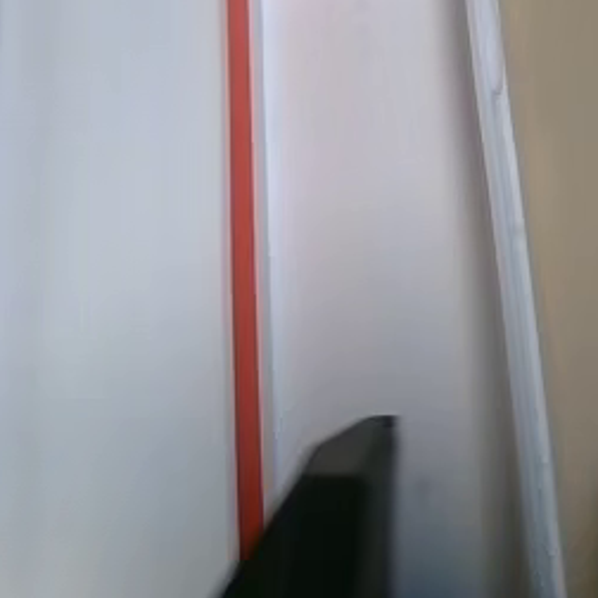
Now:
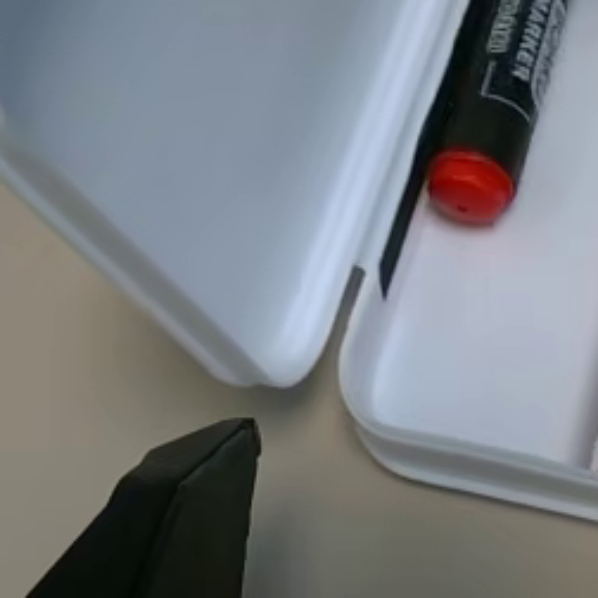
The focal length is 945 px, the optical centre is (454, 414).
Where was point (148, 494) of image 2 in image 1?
on the gripper
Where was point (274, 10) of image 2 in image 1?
out of view
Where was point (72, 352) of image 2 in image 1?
out of view
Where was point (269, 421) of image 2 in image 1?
out of view
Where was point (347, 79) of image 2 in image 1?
out of view
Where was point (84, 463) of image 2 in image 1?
out of view
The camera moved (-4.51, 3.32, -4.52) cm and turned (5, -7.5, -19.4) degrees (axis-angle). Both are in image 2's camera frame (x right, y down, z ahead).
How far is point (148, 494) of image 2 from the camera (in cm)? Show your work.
Same point in image 1: it moves with the camera, so can't triangulate
Depth ≈ 9.9 cm
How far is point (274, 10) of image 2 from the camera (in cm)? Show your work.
Same point in image 1: out of view, so can't triangulate
Depth ≈ 15.8 cm
